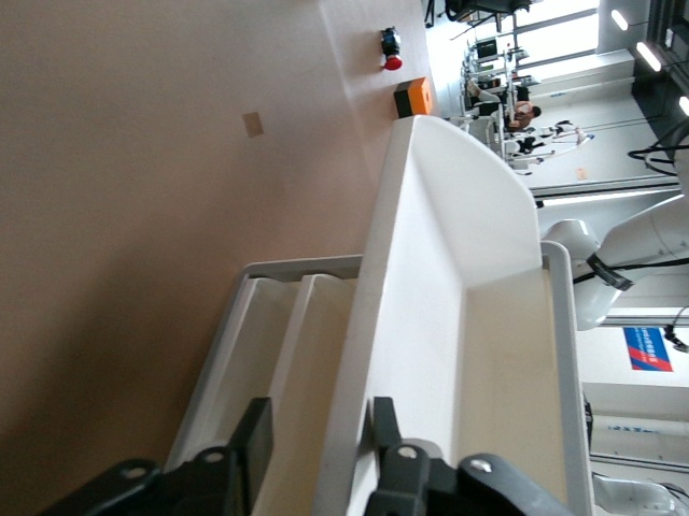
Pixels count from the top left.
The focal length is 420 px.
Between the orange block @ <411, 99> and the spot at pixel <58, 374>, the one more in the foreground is the spot at pixel <58, 374>.
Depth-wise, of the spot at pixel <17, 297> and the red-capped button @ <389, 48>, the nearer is the spot at pixel <17, 297>.
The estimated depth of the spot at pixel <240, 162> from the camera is 424 mm.
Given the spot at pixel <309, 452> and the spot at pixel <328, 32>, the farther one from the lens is the spot at pixel <328, 32>.
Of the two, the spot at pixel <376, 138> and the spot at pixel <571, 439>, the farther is the spot at pixel <376, 138>.
